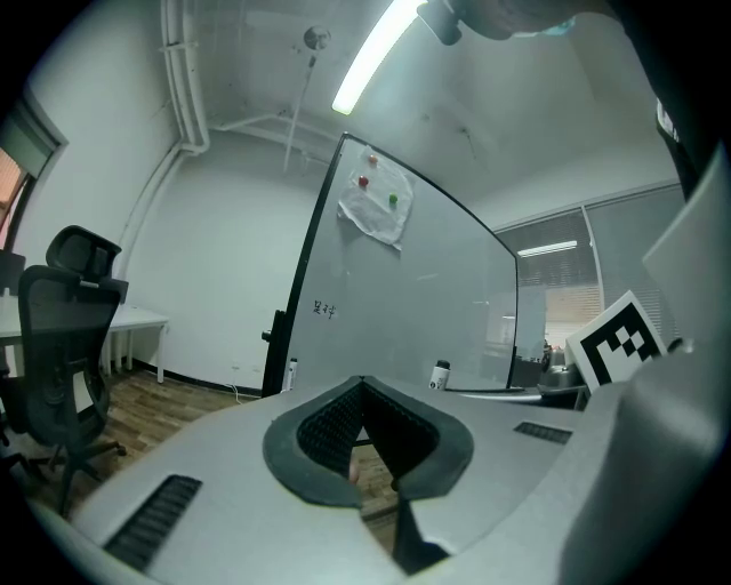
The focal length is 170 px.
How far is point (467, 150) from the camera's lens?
70.69 inches

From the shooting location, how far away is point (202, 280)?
1.49 meters

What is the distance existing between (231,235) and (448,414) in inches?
91.65

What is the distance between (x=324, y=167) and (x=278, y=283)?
1.88 meters

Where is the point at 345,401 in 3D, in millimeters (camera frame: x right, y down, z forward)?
(-10, 59, 84)

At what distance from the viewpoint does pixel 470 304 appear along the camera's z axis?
600 millimetres

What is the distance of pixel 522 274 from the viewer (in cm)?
137.8

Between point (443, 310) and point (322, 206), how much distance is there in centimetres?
46.9

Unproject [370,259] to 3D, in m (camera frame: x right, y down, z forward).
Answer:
(0.019, -0.083, 0.426)

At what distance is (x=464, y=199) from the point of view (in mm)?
2073

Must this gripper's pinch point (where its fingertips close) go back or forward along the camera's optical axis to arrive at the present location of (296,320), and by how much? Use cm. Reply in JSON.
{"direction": "forward", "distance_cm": 23.2}

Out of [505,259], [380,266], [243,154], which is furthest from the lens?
[243,154]

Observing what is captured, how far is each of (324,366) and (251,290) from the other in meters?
1.83

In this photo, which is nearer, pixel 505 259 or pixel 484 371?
pixel 484 371

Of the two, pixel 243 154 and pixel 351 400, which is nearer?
pixel 351 400

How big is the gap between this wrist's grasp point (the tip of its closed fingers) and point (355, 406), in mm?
26

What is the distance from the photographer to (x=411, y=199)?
0.51 meters

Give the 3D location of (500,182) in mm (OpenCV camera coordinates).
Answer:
(1739, -1401, 1605)

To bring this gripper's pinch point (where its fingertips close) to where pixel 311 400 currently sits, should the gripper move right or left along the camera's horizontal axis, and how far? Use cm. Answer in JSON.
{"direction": "left", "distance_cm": 3.3}

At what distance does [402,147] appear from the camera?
203.9cm

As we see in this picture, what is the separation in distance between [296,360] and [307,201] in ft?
7.63

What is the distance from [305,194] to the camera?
209.4cm

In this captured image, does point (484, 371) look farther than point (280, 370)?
Yes

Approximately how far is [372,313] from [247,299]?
6.115 ft

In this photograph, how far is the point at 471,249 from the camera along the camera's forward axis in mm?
635

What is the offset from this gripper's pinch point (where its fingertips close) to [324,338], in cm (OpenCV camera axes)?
(-9.1, 4.7, 25.4)

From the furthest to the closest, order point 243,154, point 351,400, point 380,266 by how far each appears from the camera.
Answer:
point 243,154 > point 380,266 > point 351,400
